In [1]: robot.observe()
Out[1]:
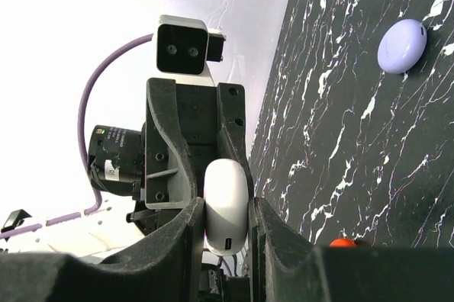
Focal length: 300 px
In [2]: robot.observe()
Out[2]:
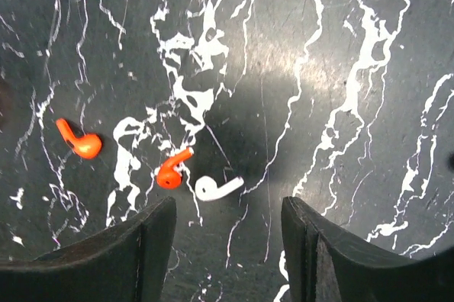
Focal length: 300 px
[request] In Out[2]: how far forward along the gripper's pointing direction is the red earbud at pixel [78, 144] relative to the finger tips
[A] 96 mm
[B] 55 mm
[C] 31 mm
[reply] [B]
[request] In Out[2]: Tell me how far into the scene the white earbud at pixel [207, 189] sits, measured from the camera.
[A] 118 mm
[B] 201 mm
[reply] [B]
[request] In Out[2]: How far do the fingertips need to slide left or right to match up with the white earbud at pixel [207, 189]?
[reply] 16 mm to the left
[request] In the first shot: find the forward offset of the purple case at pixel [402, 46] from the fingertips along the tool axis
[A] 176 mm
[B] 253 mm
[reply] [A]
